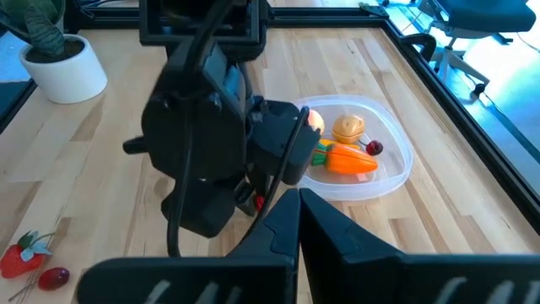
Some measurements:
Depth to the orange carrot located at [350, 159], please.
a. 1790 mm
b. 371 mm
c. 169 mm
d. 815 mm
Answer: b
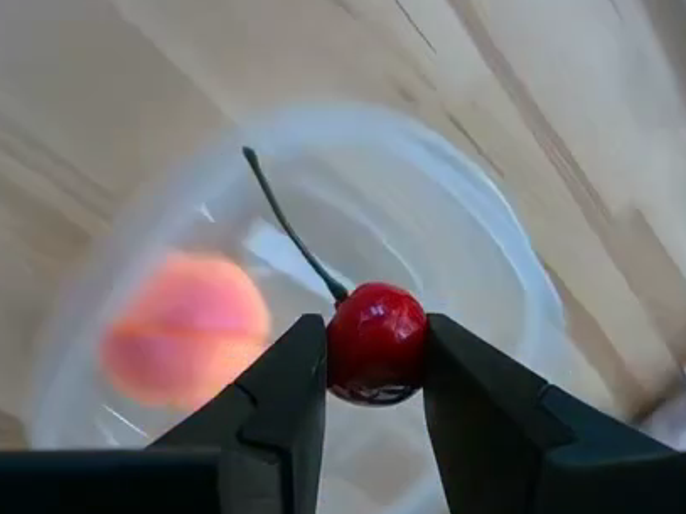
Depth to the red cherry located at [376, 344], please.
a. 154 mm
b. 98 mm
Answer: b
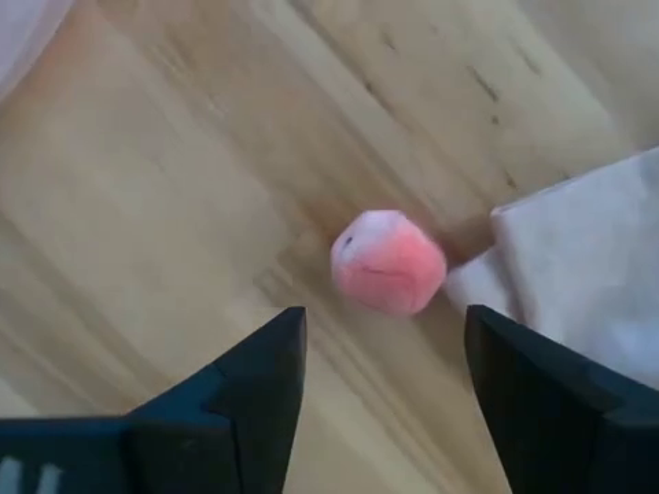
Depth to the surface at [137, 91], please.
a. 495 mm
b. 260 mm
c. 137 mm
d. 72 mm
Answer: c
